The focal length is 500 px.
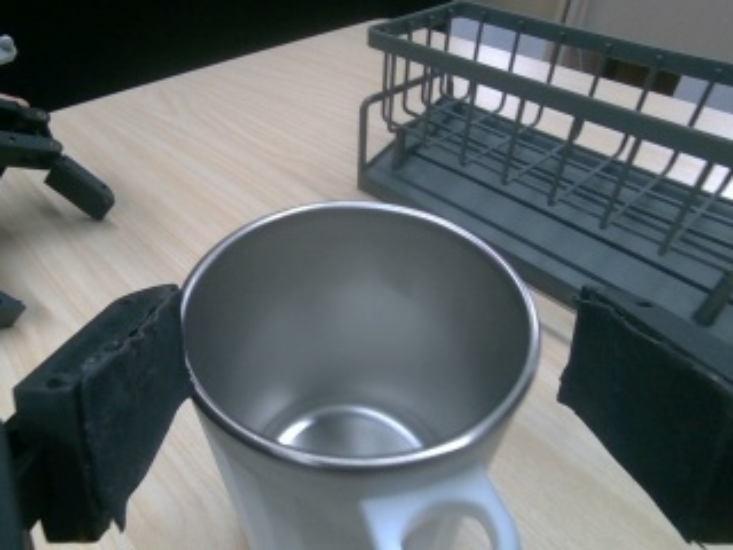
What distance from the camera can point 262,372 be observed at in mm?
167

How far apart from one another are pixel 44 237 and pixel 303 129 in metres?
0.211

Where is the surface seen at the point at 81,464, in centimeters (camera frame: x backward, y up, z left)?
(-6.1, -2.4, 3.6)

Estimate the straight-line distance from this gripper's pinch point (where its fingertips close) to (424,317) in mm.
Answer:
55

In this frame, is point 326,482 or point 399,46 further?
point 399,46

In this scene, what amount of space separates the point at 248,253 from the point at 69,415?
0.088 meters

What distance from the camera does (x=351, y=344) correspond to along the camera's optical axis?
17.8 centimetres

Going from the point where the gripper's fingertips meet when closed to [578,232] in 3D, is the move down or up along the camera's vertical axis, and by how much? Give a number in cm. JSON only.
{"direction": "up", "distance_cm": 3.0}

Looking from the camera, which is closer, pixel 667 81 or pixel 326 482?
pixel 326 482

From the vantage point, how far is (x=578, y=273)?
0.264 m

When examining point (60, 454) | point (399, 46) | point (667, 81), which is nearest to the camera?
point (60, 454)

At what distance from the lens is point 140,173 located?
13.88 inches

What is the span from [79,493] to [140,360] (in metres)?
0.020

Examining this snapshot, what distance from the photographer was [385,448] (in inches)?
6.95

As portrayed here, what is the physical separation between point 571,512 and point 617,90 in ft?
1.443

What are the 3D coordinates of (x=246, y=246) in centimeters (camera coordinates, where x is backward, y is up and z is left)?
(-14.1, 0.8, 3.5)

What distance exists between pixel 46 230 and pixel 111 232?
0.042 meters

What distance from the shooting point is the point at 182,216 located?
1.033 feet

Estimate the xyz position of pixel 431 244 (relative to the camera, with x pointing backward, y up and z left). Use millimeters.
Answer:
(-151, 9, -19)

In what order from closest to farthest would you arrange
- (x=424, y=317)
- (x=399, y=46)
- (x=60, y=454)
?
(x=60, y=454) → (x=424, y=317) → (x=399, y=46)

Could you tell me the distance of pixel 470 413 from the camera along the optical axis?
0.156 meters

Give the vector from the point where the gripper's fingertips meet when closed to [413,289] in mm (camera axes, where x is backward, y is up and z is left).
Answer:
(-49, 2, -14)

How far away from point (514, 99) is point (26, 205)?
411 millimetres

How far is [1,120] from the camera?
270 mm

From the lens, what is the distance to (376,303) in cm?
16.9

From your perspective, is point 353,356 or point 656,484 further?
point 353,356

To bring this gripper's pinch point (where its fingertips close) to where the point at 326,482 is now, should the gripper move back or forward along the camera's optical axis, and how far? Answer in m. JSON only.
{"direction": "back", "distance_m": 0.021}
